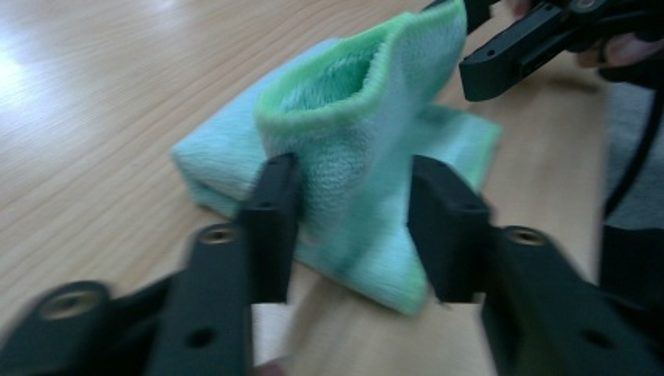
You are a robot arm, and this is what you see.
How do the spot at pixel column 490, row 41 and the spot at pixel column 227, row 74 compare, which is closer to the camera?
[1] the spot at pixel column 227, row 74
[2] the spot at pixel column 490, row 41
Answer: [2]
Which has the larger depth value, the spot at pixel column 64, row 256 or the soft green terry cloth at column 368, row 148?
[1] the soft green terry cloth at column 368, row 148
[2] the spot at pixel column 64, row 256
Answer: [2]
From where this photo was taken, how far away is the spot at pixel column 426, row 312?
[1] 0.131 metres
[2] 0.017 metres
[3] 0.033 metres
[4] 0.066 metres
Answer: [1]
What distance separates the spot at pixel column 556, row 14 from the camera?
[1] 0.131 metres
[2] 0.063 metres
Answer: [1]
